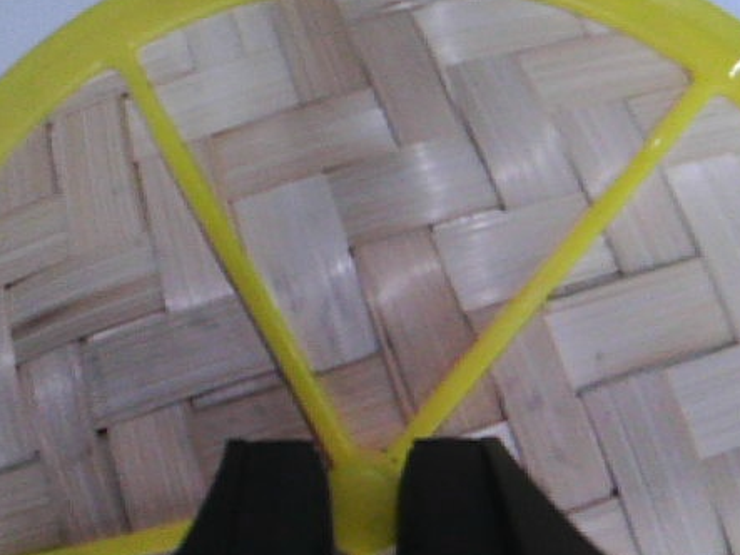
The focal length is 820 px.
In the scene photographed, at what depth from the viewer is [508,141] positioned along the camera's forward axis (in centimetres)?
15.4

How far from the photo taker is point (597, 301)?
147 millimetres

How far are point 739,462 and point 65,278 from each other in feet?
0.40

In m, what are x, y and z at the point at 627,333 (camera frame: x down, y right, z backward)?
(0.010, 0.045, -0.146)

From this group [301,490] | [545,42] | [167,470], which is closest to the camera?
[301,490]

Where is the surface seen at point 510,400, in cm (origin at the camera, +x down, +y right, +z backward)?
(2.1, 2.4, -14.0)

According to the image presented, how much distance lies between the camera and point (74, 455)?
137 mm

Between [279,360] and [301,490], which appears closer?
[301,490]

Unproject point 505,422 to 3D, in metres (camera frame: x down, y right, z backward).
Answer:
(0.024, 0.023, -0.140)

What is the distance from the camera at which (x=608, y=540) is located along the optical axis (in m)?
0.14

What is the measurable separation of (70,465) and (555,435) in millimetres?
81

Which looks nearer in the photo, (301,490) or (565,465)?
(301,490)

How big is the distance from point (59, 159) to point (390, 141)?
0.06 meters

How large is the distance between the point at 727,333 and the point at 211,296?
0.299ft

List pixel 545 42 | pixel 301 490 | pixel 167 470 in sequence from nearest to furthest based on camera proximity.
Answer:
pixel 301 490 < pixel 167 470 < pixel 545 42

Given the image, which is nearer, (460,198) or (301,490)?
(301,490)

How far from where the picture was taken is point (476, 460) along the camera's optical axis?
10.8cm

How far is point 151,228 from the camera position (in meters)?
0.15

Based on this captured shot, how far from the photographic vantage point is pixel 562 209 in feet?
0.49

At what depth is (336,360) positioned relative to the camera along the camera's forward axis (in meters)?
0.14

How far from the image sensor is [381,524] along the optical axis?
12.1 centimetres

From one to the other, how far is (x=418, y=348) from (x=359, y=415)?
0.01 metres

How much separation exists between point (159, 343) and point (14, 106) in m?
0.05
